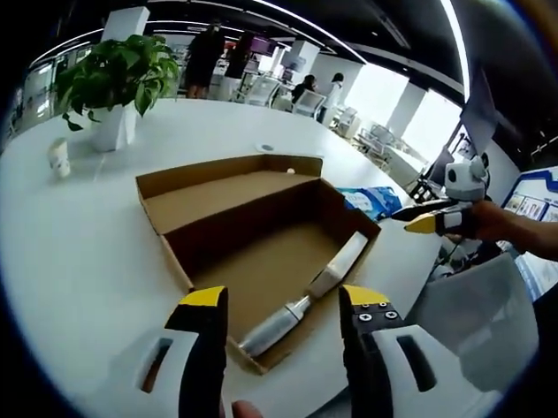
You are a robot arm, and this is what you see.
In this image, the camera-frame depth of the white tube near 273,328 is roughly 17.7 cm.
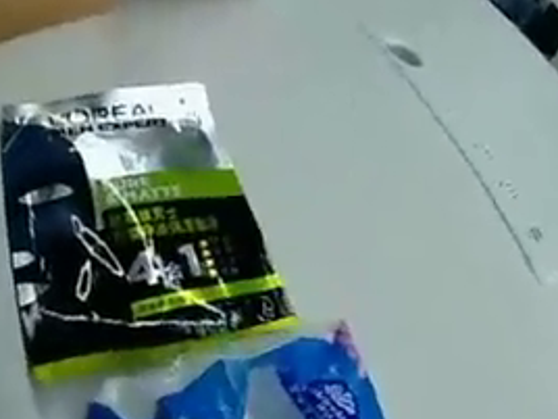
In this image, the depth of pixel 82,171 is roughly 19.8 cm.
